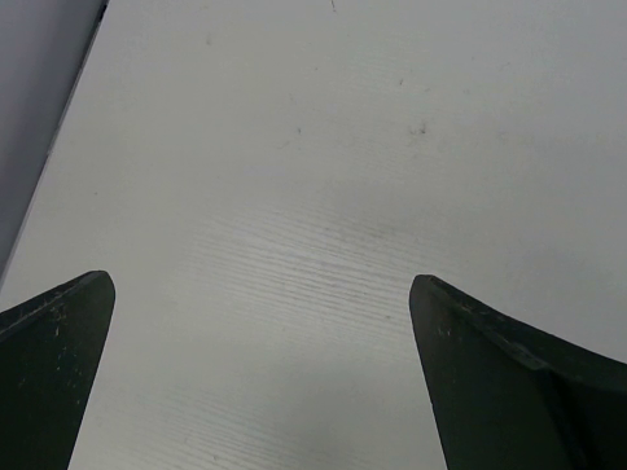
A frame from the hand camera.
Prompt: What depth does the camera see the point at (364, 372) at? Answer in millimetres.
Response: 358 millimetres

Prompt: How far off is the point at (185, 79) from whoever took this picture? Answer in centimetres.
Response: 41.0 centimetres

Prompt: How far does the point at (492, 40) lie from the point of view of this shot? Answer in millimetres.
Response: 407 millimetres

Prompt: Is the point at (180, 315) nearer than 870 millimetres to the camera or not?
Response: yes

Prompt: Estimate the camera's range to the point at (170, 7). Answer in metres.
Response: 0.425 metres

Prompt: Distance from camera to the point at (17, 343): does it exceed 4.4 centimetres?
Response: yes

